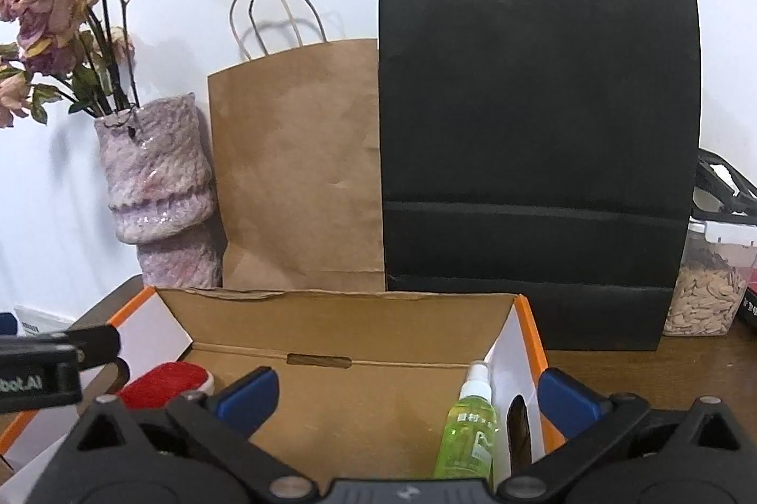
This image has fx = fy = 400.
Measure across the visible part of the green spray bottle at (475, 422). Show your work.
Actual size ~ 3.4 cm
Edges: (446, 418), (498, 426)
Apparent size = sqrt((498 - 446)**2 + (426 - 418)**2) = 53 px
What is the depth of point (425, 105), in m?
0.279
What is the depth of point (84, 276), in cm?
60.1
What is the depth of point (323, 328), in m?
0.325
